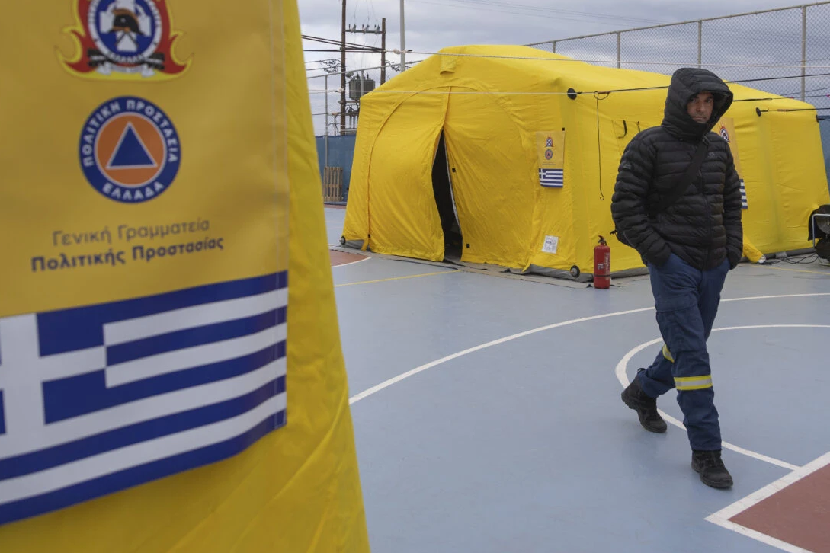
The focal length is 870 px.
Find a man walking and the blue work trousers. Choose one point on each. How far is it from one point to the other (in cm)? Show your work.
Man walking: at (681, 250), depth ≈ 354.9 cm
Blue work trousers: at (687, 344), depth ≈ 346.0 cm
Difference in the image plane ≈ 36.9 cm
Depth difference = 354.9 − 346.0 = 8.9 cm
Distance = √(difference in the image plane² + depth difference²) = √(36.9² + 8.9²) = 38.0 cm
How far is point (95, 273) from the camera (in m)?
1.541
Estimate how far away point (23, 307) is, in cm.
148.0
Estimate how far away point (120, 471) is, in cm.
156.7
